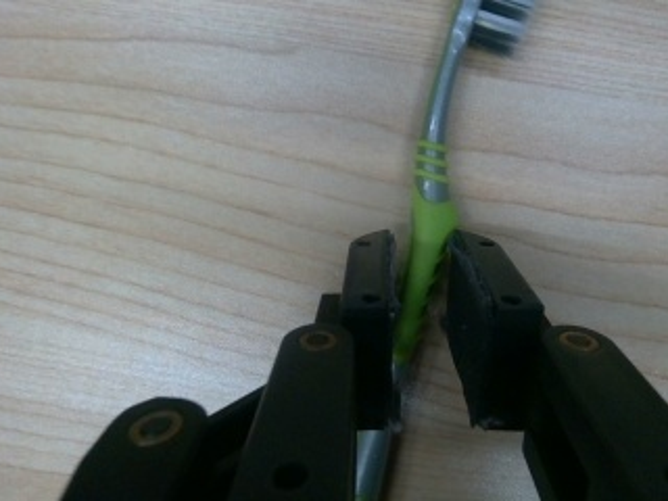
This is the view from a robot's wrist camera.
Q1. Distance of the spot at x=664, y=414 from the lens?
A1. Maybe 5.1 centimetres.

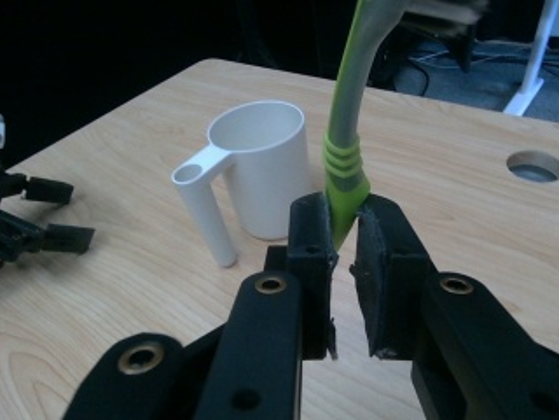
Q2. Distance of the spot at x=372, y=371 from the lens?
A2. Maybe 23.6 centimetres.

